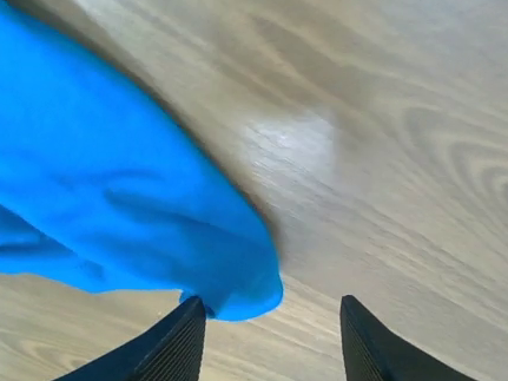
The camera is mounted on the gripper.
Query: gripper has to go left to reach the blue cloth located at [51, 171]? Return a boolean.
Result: true
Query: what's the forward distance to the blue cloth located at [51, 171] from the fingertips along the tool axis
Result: It's 0.046 m.
